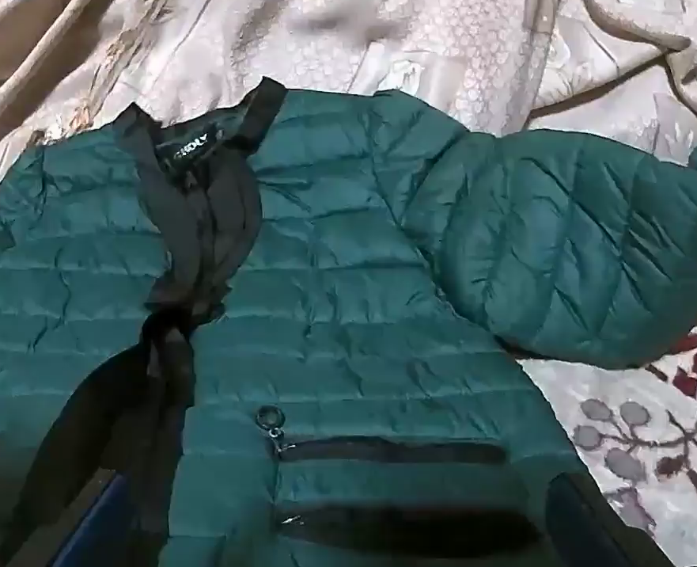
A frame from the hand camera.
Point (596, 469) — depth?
24.7 cm
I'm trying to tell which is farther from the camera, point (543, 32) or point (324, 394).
point (543, 32)
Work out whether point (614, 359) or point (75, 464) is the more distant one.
point (614, 359)
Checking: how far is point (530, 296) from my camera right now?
33.2 cm
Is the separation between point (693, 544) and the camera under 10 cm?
nope
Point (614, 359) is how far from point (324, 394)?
22.8 cm
